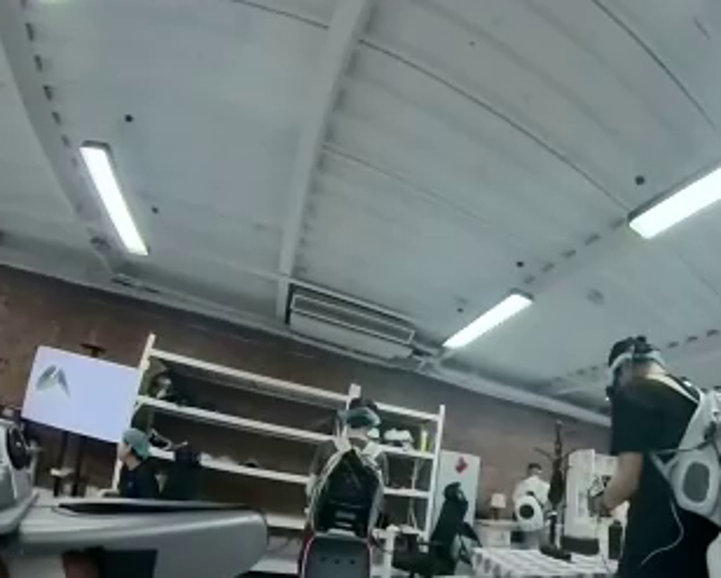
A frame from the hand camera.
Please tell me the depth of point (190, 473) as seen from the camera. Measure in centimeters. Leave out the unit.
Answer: 241.9
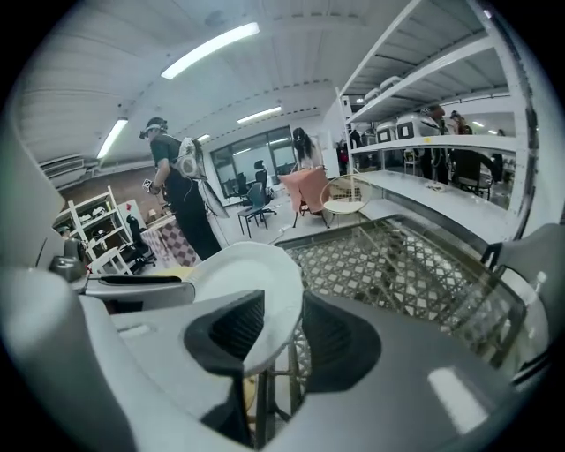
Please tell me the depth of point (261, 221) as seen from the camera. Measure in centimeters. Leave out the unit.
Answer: 279.7
